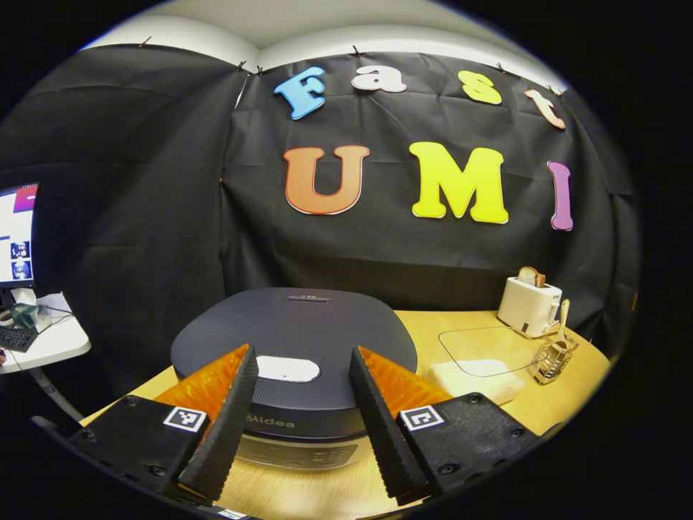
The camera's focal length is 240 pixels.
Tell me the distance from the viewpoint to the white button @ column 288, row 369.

Depth: 5.2 inches.

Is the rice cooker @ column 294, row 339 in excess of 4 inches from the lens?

yes

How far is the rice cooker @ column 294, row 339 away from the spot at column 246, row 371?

Estimated: 2.7 inches.

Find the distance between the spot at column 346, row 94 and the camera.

Around 27.6 inches.

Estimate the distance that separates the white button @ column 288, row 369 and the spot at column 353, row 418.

That's roughly 2.2 inches.

